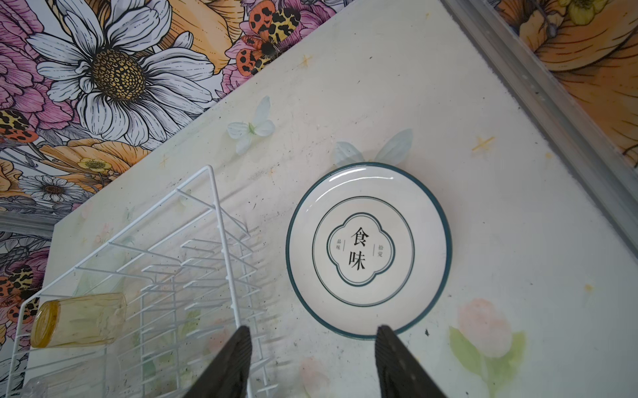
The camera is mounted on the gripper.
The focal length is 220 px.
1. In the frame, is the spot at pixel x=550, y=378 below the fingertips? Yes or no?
yes
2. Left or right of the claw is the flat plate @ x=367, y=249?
right
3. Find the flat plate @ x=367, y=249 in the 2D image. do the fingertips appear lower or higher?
lower
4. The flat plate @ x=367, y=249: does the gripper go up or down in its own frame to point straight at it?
down
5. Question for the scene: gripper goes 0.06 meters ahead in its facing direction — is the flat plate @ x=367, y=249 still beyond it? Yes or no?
yes
